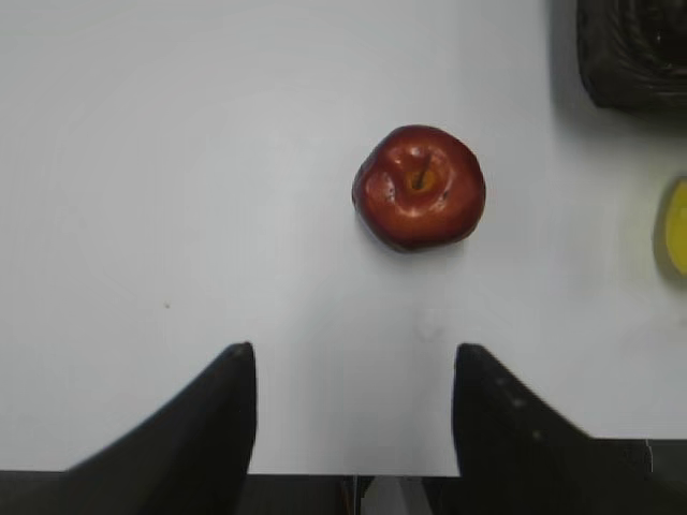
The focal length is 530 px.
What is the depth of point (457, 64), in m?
0.38
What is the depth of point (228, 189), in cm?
37.0
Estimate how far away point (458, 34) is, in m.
0.39
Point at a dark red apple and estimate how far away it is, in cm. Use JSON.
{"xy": [419, 187], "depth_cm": 29.8}
